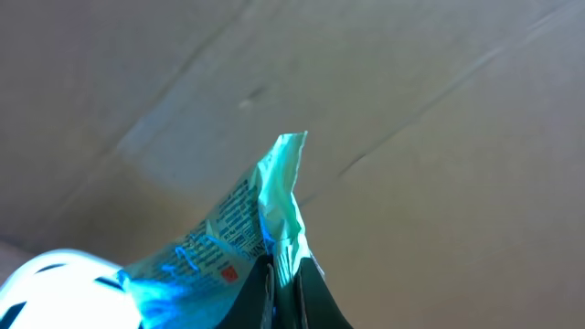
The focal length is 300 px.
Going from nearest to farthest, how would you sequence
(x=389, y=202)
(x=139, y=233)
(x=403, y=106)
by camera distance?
(x=403, y=106) < (x=139, y=233) < (x=389, y=202)

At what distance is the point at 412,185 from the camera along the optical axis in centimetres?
26.6

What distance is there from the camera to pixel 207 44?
0.190 metres

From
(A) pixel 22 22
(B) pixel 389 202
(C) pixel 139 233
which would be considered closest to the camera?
(A) pixel 22 22

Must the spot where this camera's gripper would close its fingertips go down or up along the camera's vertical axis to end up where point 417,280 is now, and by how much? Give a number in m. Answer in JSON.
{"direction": "down", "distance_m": 0.095}

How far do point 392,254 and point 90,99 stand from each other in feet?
0.969

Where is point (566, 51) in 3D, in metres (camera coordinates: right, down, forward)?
(0.212, -0.086, 0.226)

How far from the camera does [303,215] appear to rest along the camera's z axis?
0.265m

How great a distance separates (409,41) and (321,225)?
0.166 metres

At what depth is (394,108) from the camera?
0.228 m

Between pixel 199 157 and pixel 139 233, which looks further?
pixel 139 233

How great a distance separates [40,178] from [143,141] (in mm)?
82

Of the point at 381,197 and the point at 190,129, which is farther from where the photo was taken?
the point at 381,197

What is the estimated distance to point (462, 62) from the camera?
0.218 metres

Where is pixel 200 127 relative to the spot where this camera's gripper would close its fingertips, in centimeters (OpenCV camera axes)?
(-6.5, -6.1, 12.0)

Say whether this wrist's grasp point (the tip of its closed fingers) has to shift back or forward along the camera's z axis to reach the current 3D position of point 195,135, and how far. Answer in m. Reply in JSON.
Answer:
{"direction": "forward", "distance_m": 0.122}

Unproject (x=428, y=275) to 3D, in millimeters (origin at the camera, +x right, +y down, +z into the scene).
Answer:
(153, 124, 326)

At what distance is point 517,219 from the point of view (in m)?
0.305

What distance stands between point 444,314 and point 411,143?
0.837 ft

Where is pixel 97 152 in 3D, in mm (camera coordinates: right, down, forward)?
(-140, -8, 213)

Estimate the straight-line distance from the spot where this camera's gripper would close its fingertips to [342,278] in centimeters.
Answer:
23.8

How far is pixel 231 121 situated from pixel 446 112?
0.169 m

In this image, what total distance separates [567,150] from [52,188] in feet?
1.442

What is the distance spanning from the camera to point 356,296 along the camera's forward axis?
0.327m

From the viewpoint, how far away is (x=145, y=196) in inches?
9.24

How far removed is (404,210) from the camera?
0.278m
